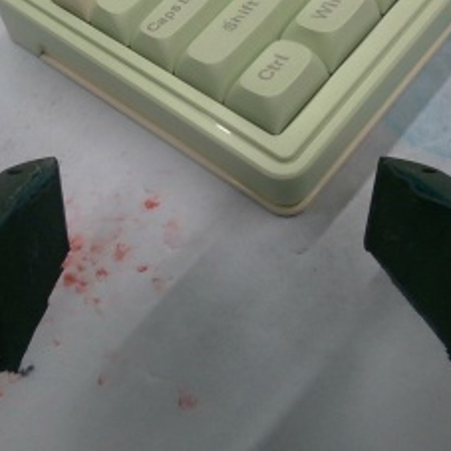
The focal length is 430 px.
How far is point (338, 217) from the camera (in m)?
0.12
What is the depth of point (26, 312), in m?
0.08
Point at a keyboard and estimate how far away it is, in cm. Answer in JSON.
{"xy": [257, 64], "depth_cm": 11.1}
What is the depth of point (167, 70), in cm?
12.4
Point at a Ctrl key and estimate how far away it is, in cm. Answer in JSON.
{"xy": [283, 78], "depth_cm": 10.7}
